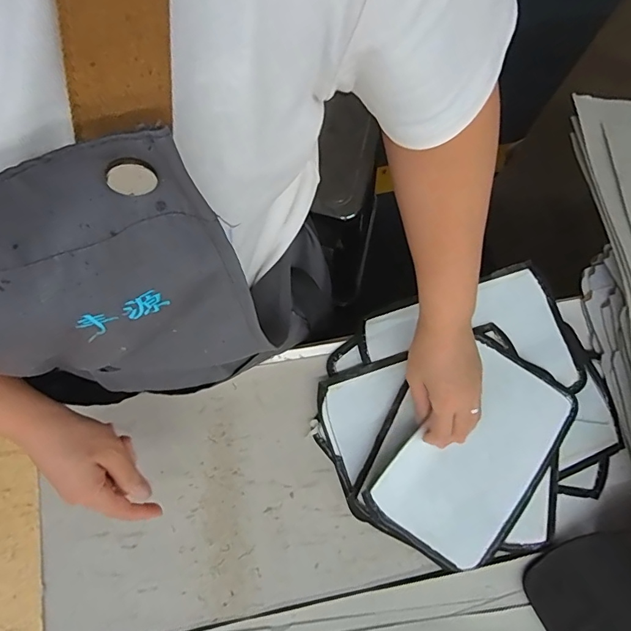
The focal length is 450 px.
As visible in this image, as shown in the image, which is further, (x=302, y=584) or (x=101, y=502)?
(x=302, y=584)

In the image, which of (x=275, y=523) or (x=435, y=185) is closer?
(x=435, y=185)

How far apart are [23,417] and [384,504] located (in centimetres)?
32.9

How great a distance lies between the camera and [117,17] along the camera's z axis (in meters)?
0.118

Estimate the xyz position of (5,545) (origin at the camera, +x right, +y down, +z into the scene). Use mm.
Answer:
(-315, 233, 454)

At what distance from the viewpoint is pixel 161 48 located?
122 millimetres

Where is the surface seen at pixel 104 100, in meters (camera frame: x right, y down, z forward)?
(-0.061, -0.062, 0.129)

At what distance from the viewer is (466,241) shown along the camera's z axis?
0.366 meters

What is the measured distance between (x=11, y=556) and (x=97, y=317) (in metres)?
0.424

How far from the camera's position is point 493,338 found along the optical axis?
0.487 metres

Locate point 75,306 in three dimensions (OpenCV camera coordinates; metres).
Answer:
(-0.092, -0.003, 0.172)

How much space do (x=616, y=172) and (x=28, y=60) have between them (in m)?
0.604

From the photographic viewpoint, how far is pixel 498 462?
1.517ft

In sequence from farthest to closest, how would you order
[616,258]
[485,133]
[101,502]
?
[616,258] → [101,502] → [485,133]

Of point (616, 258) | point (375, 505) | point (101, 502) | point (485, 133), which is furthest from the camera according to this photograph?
point (616, 258)

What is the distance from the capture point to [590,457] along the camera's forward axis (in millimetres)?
476

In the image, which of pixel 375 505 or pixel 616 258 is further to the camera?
pixel 616 258

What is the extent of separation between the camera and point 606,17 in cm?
68.9

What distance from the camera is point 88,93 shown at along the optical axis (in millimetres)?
127

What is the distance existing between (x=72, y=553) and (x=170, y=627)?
12.4cm

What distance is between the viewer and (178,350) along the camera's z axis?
298mm

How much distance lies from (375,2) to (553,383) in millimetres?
431

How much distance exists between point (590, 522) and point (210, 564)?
1.295 feet
